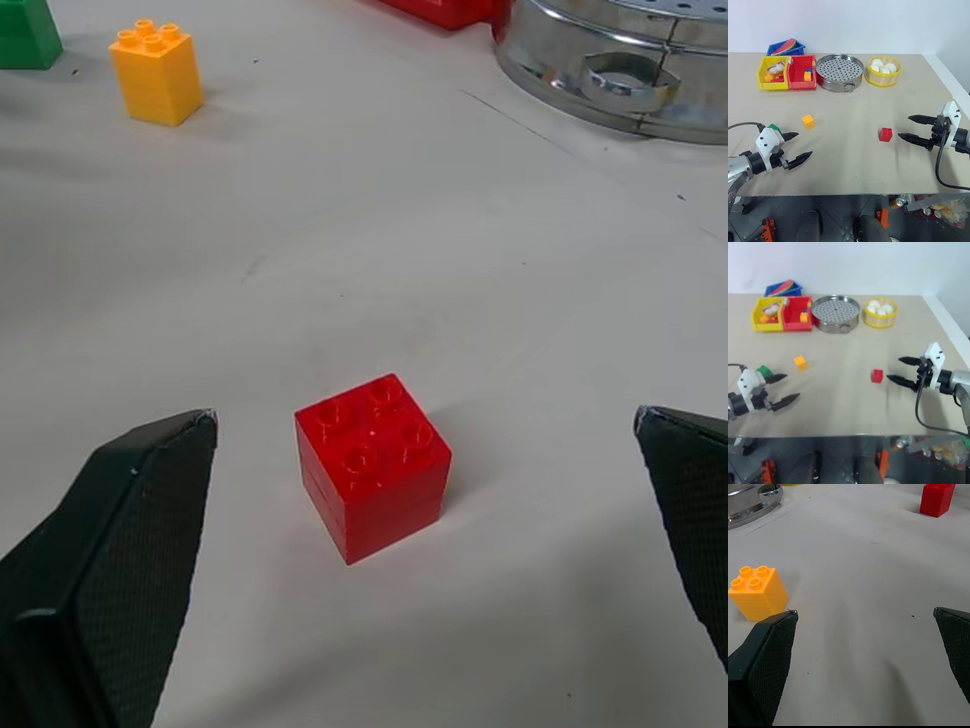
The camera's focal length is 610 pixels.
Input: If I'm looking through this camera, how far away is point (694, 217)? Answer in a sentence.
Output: I'd estimate 28.1 cm.
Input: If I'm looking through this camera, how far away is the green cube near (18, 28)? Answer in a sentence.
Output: I'd estimate 34.6 cm.
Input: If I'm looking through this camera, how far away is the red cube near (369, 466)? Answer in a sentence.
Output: I'd estimate 14.5 cm.
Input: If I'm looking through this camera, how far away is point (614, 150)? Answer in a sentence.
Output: I'd estimate 32.1 cm.
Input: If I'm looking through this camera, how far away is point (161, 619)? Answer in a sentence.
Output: I'd estimate 7.5 cm.
